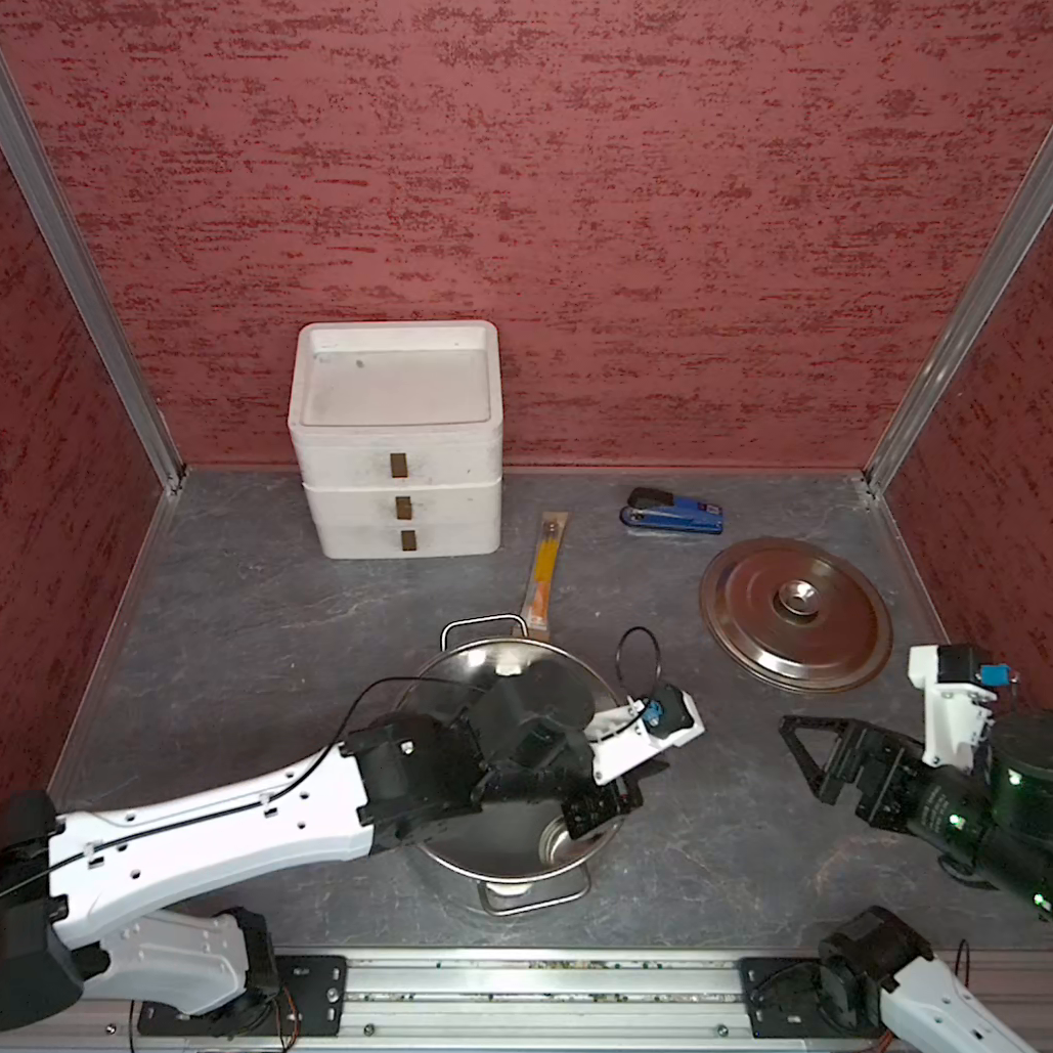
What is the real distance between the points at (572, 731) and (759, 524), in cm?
79.2
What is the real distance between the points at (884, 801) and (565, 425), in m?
0.786
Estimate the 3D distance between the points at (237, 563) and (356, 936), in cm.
55.7
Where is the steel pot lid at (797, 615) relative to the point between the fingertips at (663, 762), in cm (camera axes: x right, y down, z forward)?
27.6, -9.1, 38.4
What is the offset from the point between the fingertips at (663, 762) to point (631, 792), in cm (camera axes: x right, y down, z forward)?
-4.4, -0.3, -8.4
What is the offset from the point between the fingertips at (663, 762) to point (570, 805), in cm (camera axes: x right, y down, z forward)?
-8.8, 1.9, -5.2
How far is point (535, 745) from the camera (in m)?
0.497
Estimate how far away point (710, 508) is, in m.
1.134
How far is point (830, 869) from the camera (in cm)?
84.4
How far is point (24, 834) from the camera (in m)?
0.419
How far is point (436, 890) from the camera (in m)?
0.814
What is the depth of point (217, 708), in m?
0.961
